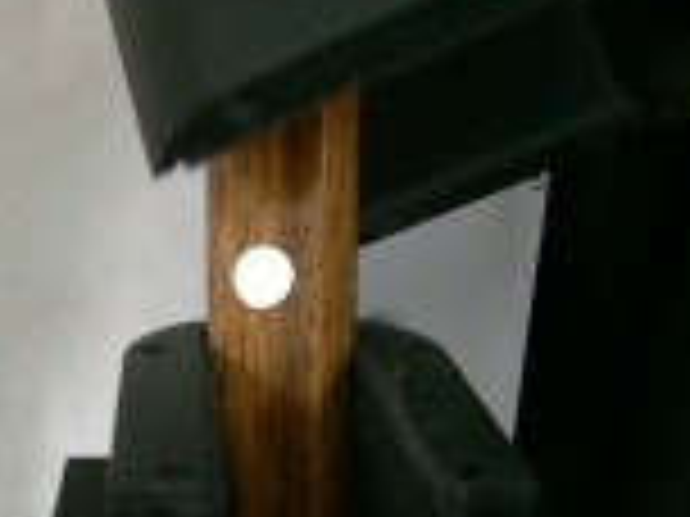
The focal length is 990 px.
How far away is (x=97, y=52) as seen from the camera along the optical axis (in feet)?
0.535

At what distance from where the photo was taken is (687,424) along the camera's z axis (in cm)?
22.4

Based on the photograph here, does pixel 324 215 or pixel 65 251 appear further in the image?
pixel 65 251

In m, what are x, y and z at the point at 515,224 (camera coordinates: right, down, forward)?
(0.029, -0.006, 0.180)

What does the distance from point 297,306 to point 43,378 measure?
0.277 feet

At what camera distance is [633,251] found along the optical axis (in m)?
0.220

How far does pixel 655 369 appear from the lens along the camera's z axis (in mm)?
227

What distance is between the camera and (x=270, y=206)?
86 mm

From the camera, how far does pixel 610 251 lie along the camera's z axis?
0.693ft

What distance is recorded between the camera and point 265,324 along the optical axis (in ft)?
0.275

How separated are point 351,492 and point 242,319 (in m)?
0.018

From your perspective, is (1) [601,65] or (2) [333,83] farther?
(1) [601,65]

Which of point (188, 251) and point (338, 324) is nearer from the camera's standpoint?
point (338, 324)

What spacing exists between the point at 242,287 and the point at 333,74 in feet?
0.064

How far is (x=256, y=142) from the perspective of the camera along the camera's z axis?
0.285 feet

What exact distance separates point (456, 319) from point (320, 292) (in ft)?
0.305

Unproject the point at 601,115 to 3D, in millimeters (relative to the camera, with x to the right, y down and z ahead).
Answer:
(26, -15, 111)

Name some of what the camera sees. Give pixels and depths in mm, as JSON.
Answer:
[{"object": "wooden handle", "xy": [279, 247], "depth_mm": 85}]
